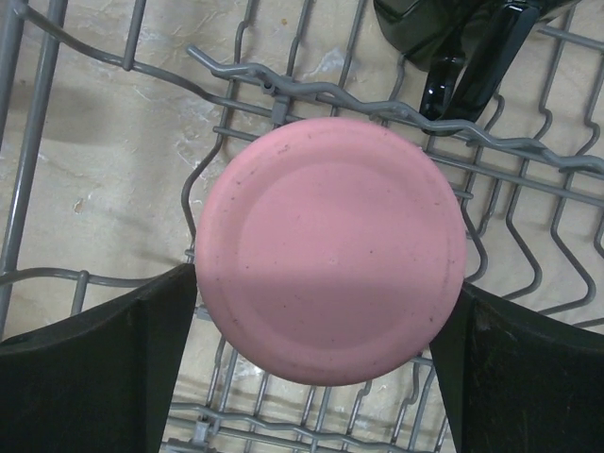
Suppose the image is mirrored top-to-bottom; is the black mug at [453, 42] then positioned lower in it than the salmon tumbler at [330, 250]?

yes

If the photo were rotated 360 degrees, which side would the black mug at [453, 42] end up on, right or left?

right

Shifting the gripper to the camera's left: is that moving closer to the black mug at [453, 42]?

no

After applying np.flipud to the image, which would appear lower, the salmon tumbler at [330, 250] or the black mug at [453, 42]?

the black mug

